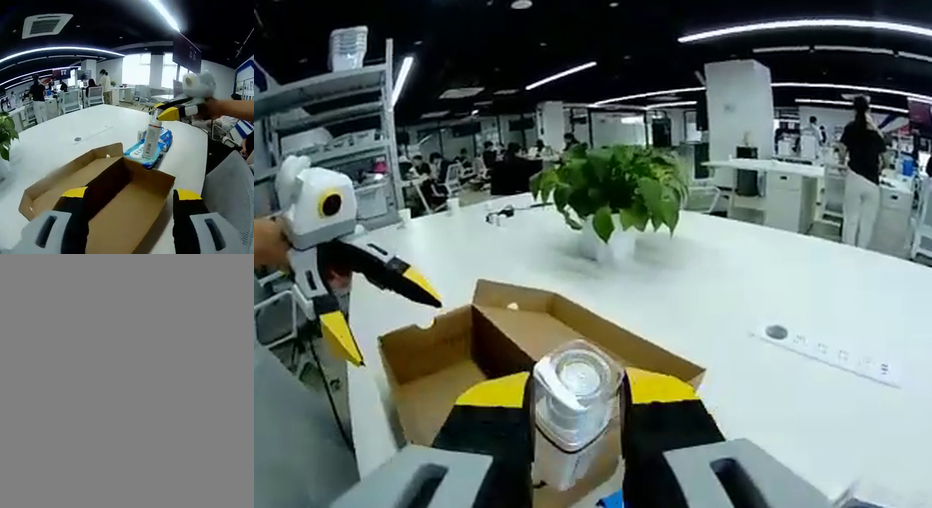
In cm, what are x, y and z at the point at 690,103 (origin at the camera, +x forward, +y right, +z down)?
(538.6, 196.6, -293.8)

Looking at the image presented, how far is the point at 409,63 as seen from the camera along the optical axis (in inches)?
125.85

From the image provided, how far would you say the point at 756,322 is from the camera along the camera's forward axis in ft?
1.56

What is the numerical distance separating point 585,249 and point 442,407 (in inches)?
21.52

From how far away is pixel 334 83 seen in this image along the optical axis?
1.35 meters

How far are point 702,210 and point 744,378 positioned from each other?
8.327 ft

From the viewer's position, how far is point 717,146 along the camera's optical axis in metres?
5.12

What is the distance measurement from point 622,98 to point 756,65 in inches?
107.08

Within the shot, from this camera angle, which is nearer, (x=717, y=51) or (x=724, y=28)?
(x=724, y=28)

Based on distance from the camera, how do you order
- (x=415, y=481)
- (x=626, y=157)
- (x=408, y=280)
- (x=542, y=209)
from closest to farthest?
(x=415, y=481)
(x=408, y=280)
(x=626, y=157)
(x=542, y=209)

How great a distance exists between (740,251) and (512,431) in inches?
31.98

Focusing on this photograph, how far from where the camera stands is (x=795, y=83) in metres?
4.47

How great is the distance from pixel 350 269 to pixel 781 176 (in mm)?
3198

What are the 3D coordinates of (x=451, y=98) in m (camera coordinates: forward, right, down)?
(5.349, -2.921, -3.234)

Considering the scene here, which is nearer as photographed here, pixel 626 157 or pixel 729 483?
pixel 729 483

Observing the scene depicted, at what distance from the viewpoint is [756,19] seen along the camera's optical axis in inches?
102.68

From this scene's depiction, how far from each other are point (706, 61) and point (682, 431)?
6.32m

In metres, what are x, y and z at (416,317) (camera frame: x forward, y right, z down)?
(0.553, -0.361, 0.136)

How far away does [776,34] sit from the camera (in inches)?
123.92

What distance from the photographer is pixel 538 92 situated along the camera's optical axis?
5739 millimetres

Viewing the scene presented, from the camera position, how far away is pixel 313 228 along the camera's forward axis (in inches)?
7.59

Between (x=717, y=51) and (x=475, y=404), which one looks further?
(x=717, y=51)

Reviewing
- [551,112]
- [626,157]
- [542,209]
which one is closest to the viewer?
[626,157]
